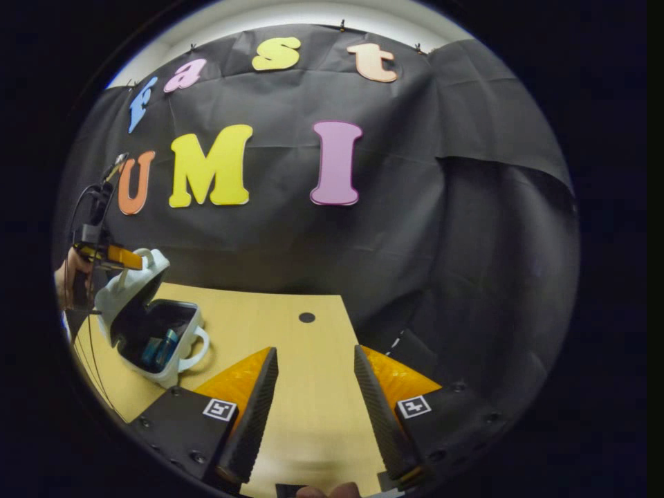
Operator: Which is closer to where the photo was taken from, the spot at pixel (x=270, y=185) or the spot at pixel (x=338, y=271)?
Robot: The spot at pixel (x=270, y=185)
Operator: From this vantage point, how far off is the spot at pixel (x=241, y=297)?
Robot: 78.3cm
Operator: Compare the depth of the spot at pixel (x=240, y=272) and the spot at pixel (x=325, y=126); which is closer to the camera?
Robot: The spot at pixel (x=325, y=126)
